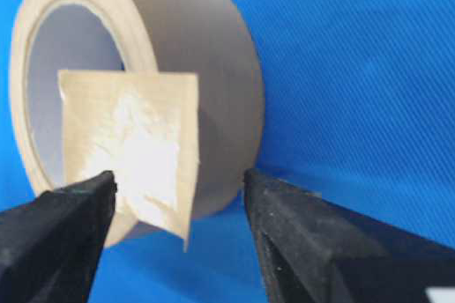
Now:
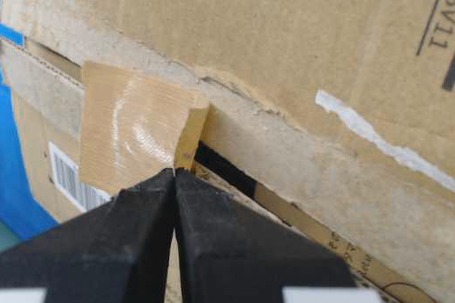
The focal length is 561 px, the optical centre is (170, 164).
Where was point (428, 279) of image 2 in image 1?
out of view
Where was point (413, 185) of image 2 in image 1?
out of view
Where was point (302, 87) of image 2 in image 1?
out of view
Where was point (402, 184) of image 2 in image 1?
out of view
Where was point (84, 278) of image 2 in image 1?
on the gripper
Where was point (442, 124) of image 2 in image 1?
out of view
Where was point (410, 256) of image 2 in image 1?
out of view
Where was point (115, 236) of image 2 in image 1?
on the gripper
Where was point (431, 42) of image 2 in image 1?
out of view
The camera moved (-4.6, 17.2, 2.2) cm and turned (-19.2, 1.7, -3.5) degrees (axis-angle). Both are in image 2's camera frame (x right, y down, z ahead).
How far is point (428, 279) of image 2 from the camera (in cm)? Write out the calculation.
Same point in image 1: out of view, so can't triangulate
Depth by eye ~ 12.8 cm
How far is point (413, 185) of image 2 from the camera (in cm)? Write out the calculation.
Same point in image 1: out of view, so can't triangulate
Depth by eye ~ 12.5 cm
